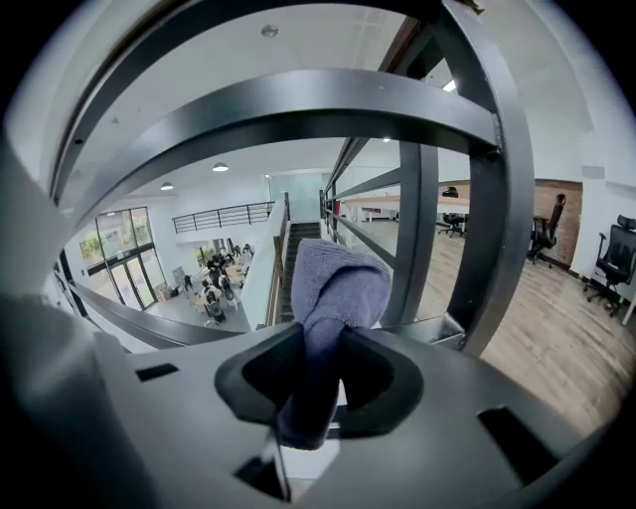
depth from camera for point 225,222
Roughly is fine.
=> 20 feet
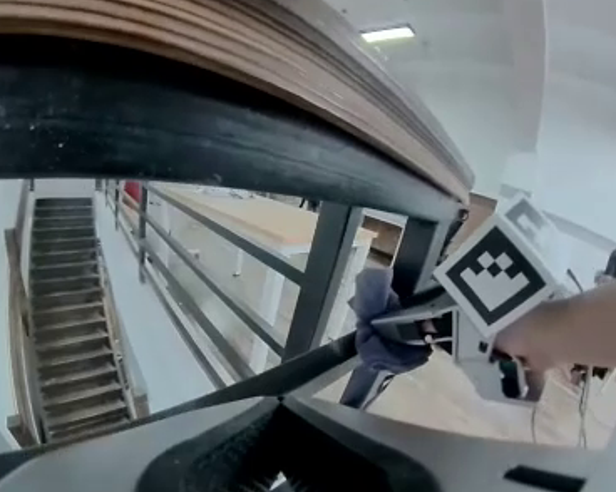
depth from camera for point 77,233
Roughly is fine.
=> 12 feet
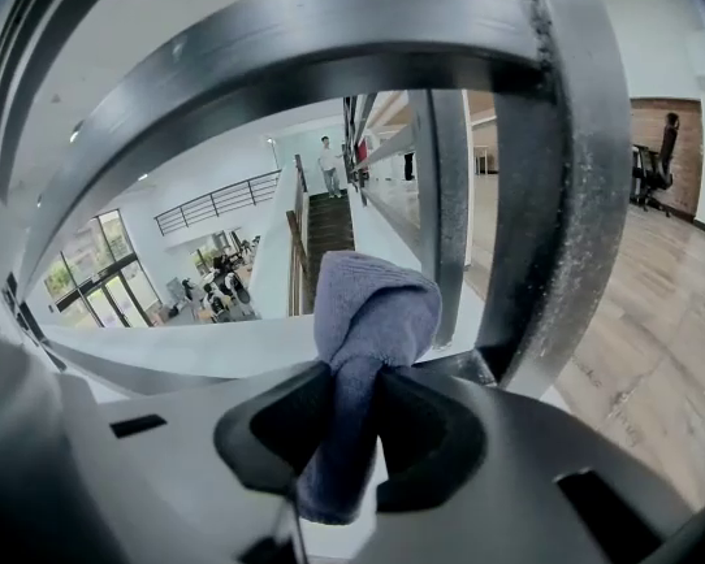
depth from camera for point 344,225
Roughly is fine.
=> 16 feet
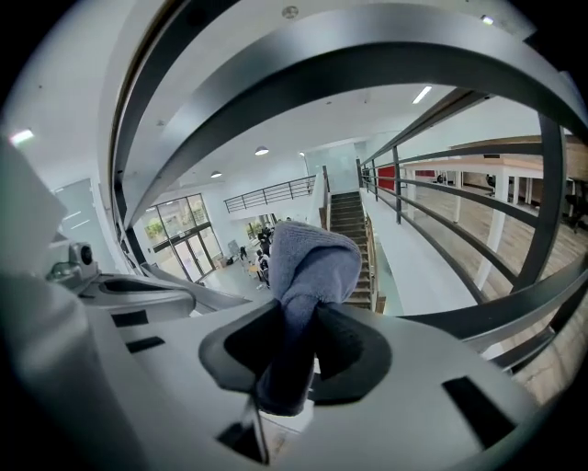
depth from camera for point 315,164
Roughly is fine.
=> 23 feet
